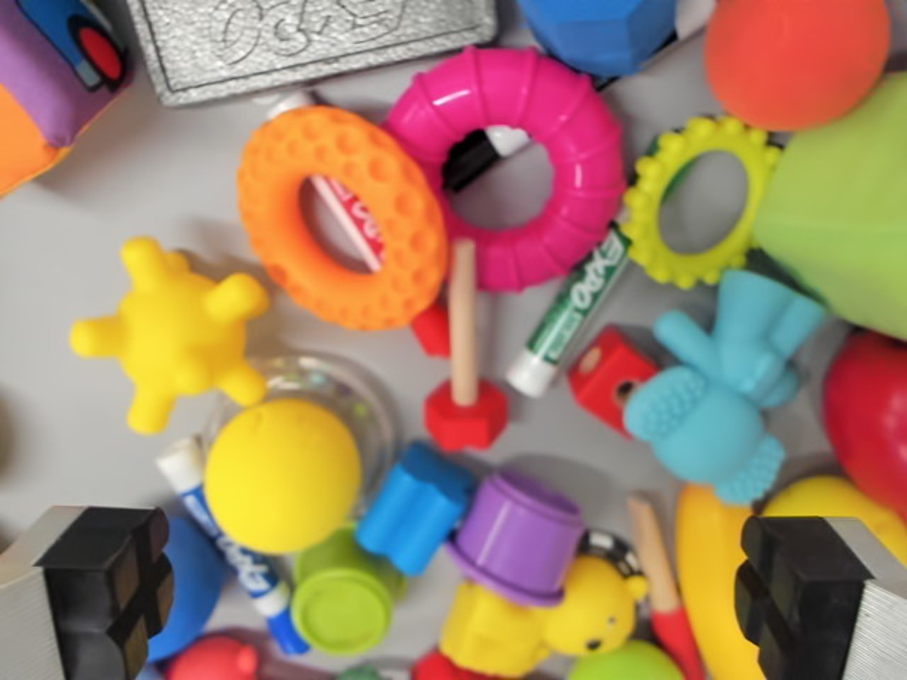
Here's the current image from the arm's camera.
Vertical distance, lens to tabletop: 30.2 centimetres
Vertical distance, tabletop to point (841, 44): 4.7 centimetres
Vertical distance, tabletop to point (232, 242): 0.0 centimetres
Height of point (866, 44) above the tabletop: 4.5 centimetres
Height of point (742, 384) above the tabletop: 3.5 centimetres
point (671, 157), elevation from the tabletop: 2.6 centimetres
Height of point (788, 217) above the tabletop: 3.3 centimetres
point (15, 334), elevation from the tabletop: 0.0 centimetres
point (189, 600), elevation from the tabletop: 4.3 centimetres
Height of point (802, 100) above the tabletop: 4.1 centimetres
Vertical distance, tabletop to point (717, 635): 3.6 centimetres
